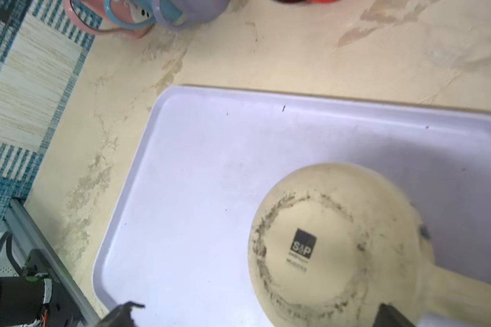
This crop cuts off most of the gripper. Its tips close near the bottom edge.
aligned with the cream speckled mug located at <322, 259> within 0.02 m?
no
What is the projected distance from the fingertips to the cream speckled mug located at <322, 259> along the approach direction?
1.1 in
